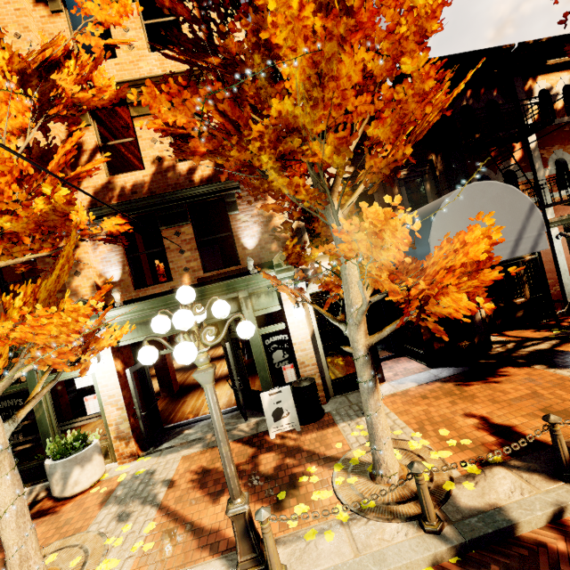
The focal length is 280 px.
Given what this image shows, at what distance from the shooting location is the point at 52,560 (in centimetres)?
457

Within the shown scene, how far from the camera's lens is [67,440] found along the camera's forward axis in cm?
664

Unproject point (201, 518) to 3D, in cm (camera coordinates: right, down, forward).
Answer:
(-138, 388, 473)

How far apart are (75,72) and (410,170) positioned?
26.3 ft

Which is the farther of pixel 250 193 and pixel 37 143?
pixel 37 143

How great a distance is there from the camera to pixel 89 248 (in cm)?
720

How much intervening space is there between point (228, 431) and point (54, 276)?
5.44m

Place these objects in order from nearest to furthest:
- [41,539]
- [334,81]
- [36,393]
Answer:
[334,81] < [36,393] < [41,539]

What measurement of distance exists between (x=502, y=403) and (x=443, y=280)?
5000 mm

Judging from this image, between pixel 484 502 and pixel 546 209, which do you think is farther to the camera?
pixel 546 209

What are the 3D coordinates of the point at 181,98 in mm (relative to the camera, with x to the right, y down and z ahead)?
(-1429, -2569, 3924)

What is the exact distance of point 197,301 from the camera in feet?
24.5

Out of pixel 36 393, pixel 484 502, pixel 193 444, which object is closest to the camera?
pixel 484 502

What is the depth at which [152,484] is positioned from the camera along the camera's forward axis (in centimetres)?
600

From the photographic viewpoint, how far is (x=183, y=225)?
24.7 ft

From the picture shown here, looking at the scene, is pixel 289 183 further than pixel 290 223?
No

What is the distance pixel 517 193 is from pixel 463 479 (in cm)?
440

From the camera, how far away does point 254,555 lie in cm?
354

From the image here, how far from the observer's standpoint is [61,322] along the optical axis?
10.5 ft

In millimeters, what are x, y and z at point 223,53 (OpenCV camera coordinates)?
(-1189, -4438, 5473)

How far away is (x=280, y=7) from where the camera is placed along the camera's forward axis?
281 cm

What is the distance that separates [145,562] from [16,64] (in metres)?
7.67

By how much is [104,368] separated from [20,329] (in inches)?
179
